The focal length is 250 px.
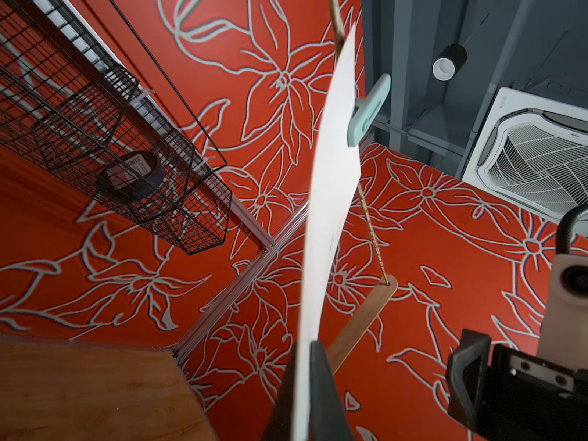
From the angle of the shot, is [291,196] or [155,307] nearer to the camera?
[155,307]

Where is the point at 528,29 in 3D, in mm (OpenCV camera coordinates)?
(1448, -1107, 1405)

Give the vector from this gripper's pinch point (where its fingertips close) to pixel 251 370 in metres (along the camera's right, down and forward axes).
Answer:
(-0.120, 0.342, 0.610)

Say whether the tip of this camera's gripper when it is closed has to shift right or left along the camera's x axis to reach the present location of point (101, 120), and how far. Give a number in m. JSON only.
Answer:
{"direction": "left", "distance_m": 0.291}

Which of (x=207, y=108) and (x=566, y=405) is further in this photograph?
(x=207, y=108)

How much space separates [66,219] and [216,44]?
0.37 metres

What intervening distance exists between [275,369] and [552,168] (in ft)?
6.90

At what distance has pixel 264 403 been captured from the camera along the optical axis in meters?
0.66

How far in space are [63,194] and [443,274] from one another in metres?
0.82

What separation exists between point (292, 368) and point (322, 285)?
0.04 m

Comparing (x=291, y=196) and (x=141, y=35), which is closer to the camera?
(x=141, y=35)

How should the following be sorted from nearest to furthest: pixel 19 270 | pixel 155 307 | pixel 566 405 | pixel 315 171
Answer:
1. pixel 315 171
2. pixel 566 405
3. pixel 19 270
4. pixel 155 307

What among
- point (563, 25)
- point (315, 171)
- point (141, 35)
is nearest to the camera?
point (315, 171)

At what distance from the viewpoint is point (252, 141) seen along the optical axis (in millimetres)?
589

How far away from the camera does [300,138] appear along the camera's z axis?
2.299ft

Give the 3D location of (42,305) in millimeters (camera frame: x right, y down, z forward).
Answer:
(-432, 137, 459)

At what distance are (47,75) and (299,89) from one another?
453 mm

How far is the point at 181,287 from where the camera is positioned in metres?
0.67

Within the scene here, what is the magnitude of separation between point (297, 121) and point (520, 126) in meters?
1.79

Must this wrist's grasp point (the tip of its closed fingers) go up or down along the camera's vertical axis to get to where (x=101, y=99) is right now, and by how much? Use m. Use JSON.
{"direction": "up", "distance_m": 0.211}

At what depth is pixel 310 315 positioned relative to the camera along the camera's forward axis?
0.08 metres

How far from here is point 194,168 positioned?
491 mm

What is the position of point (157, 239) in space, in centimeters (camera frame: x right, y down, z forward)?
(-29.2, 3.7, 55.4)

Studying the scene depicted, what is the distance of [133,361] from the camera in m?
0.57

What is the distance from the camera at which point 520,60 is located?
165.7 centimetres

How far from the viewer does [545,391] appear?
0.565 feet

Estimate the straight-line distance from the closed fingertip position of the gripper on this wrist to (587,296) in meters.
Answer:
0.21
